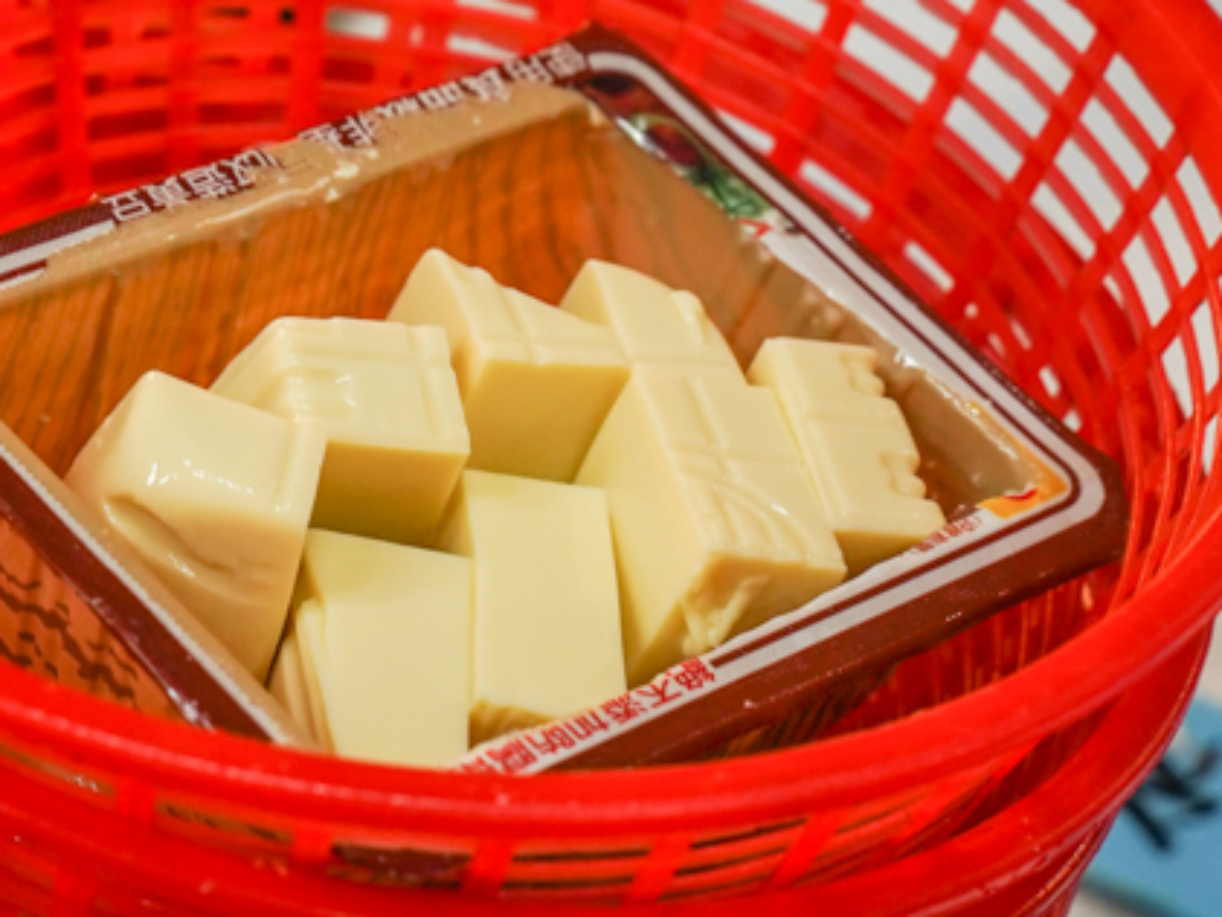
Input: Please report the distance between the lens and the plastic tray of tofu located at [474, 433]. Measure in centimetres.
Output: roughly 40.6 cm
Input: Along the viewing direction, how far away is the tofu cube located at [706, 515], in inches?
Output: roughly 15.0 in
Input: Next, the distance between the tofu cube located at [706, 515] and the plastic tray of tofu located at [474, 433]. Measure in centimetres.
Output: roughly 3.4 cm
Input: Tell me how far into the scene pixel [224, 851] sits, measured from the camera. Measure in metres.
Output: roughly 0.319 m
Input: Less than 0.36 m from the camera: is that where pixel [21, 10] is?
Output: no
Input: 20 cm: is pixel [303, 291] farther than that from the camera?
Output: yes
